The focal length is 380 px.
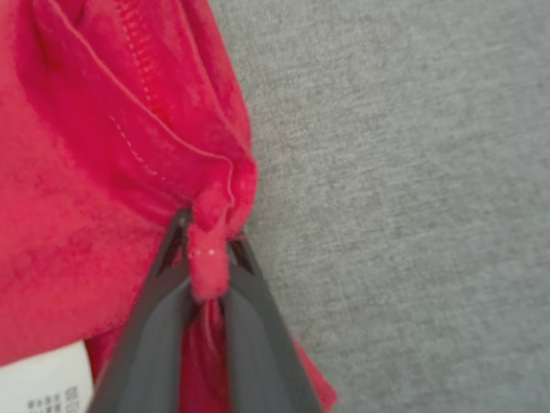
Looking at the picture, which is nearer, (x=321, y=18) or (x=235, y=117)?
(x=235, y=117)

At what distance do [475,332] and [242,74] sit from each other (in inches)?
3.35

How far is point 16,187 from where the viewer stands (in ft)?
0.268

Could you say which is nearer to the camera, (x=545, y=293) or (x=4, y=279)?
(x=4, y=279)

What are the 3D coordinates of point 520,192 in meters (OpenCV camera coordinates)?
(0.059, -0.004, 0.106)

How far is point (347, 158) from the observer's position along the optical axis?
104 mm

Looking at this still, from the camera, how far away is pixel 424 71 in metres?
0.111

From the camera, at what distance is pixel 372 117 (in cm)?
10.7

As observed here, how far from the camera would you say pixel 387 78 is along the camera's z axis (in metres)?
0.110

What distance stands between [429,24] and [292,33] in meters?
0.038

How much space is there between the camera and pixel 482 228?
0.338 feet

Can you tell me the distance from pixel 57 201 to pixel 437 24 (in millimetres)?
114

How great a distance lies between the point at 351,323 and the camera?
0.313 ft

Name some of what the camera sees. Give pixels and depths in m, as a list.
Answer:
- white care label [36,410]: 0.076 m

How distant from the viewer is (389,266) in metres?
0.099

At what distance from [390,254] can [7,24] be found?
10.9cm

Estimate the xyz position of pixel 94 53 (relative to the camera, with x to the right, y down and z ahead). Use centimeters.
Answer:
(-4.0, -3.5, 7.9)
